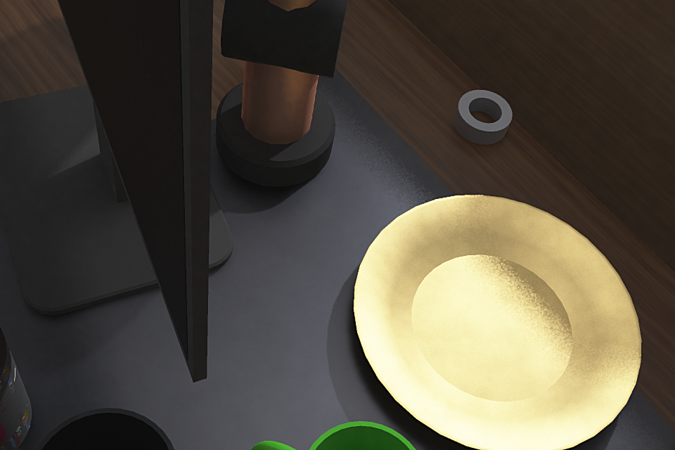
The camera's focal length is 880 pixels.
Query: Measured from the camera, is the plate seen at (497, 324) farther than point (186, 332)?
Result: yes
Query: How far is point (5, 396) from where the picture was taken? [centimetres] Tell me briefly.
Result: About 55.8 cm.
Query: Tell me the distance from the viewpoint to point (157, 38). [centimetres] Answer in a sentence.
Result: It's roughly 33.2 cm from the lens.
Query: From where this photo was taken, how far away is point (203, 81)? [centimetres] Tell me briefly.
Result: Looks like 30.4 cm.
